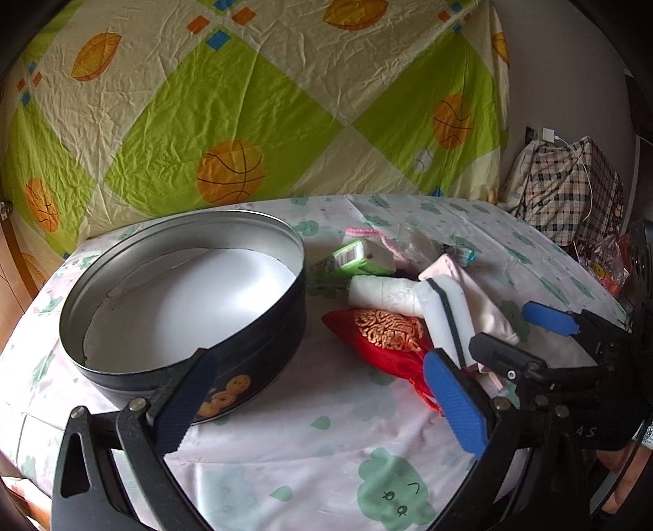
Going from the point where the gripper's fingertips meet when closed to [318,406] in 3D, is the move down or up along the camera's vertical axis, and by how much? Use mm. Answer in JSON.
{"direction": "down", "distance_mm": 59}

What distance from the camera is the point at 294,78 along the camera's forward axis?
36.4cm

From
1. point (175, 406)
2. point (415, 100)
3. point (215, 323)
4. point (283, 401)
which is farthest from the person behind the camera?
point (415, 100)

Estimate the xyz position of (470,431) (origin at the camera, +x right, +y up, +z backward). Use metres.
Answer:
(0.051, -0.051, -0.061)

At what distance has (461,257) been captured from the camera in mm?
286

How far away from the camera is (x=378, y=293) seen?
20.5 cm

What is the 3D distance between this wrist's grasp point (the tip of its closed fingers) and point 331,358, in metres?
0.08

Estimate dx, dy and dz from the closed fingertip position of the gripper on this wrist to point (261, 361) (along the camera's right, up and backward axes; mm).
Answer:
(-40, -22, -33)

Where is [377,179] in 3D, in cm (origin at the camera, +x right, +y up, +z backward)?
(14.3, 24.4, -56.4)

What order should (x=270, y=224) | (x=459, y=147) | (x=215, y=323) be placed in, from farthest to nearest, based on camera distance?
(x=459, y=147), (x=270, y=224), (x=215, y=323)

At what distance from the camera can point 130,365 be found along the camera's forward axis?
176 mm

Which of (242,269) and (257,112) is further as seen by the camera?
(257,112)

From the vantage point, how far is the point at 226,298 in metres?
0.26

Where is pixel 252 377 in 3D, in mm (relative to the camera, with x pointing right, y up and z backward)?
(-47, -68, -160)

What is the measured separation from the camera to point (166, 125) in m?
0.35

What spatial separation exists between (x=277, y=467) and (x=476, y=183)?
2.577ft

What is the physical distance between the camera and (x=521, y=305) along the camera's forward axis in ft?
0.81

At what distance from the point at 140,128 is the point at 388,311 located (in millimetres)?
546

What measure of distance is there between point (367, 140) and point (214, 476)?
2.010 feet

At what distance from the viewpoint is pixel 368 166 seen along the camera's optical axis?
1.771 ft

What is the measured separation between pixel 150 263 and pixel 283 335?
0.840ft

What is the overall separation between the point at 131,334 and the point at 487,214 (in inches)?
29.41

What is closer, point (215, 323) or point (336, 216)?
point (215, 323)

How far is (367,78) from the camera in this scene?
0.39 m

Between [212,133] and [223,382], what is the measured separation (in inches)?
17.91

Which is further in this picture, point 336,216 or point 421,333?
point 336,216

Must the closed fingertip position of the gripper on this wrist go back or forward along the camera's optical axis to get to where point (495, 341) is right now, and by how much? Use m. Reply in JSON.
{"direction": "back", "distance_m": 0.018}
